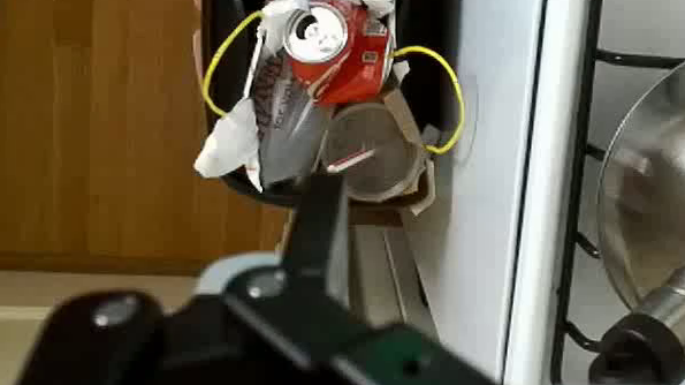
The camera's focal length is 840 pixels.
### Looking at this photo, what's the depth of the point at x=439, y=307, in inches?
approx. 30.6 in

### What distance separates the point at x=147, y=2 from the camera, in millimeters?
approx. 1336 mm

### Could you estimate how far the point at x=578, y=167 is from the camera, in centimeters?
approx. 50.5 cm

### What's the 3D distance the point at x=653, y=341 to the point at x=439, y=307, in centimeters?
approx. 43.9 cm

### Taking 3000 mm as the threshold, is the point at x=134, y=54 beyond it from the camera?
no

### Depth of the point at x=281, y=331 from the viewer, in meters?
approx. 0.108 m

